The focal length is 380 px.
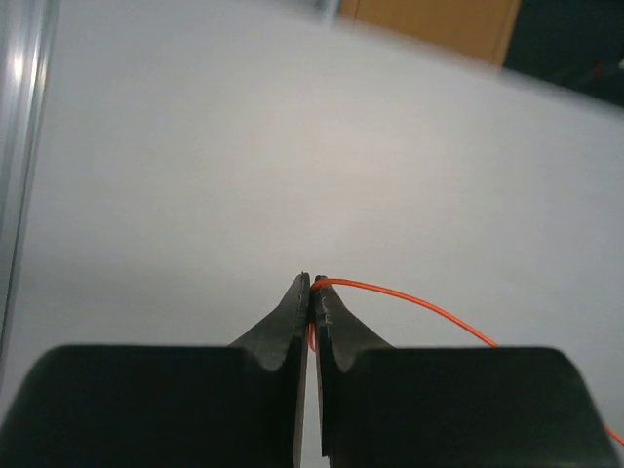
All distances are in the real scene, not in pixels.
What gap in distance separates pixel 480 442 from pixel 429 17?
2.881ft

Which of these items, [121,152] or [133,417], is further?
[121,152]

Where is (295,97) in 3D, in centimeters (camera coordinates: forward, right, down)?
(48.0, -2.2, -17.4)

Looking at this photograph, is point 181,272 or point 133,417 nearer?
point 133,417

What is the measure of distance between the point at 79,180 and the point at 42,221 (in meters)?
0.068

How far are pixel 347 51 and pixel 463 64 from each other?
162 millimetres

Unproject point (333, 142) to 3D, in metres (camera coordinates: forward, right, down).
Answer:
(0.497, 0.027, -0.120)

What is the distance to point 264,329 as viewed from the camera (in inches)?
3.53

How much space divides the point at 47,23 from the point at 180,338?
0.401 meters

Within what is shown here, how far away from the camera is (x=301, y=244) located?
511mm

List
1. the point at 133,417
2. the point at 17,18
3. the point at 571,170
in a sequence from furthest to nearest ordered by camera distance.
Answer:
the point at 571,170, the point at 17,18, the point at 133,417

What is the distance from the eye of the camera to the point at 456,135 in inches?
20.61

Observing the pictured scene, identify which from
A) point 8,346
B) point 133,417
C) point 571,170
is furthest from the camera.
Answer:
point 571,170

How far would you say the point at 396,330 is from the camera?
0.553 metres

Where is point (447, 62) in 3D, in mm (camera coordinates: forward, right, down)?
(509, 180, -232)

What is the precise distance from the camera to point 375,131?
503 mm

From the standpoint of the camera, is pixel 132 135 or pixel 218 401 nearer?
pixel 218 401

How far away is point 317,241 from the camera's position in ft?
1.686

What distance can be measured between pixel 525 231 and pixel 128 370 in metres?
0.628

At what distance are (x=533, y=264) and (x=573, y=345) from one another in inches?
6.34

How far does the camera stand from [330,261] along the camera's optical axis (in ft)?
1.709

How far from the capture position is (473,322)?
572 millimetres

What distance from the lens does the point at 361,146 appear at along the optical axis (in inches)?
19.81
